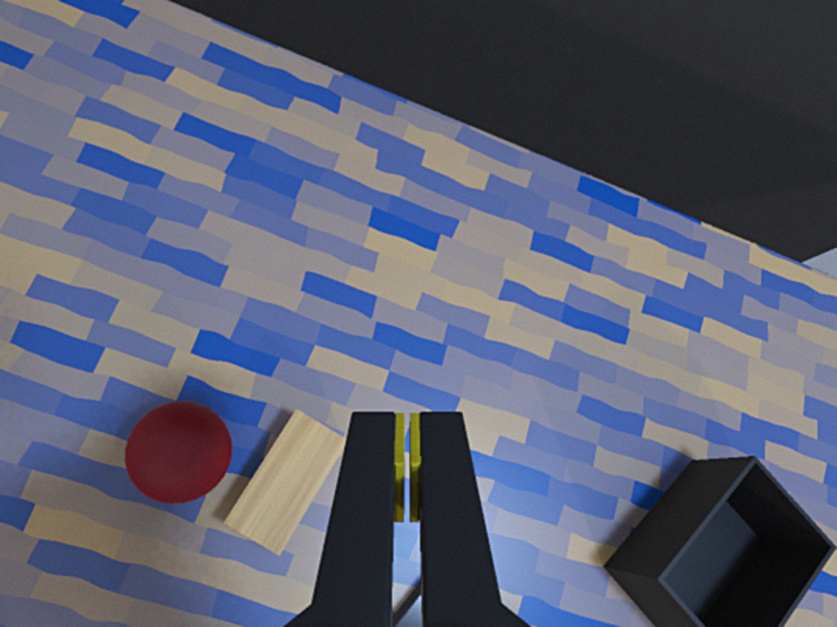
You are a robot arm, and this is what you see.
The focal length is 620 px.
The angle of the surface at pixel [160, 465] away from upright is 68 degrees.
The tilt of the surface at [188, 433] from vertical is 67 degrees.
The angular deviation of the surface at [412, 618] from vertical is 89 degrees.
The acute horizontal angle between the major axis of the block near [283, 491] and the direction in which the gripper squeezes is 60 degrees.
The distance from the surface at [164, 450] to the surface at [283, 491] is 5.1 cm.
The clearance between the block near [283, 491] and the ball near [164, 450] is 1.0 cm.
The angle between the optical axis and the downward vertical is 20 degrees.
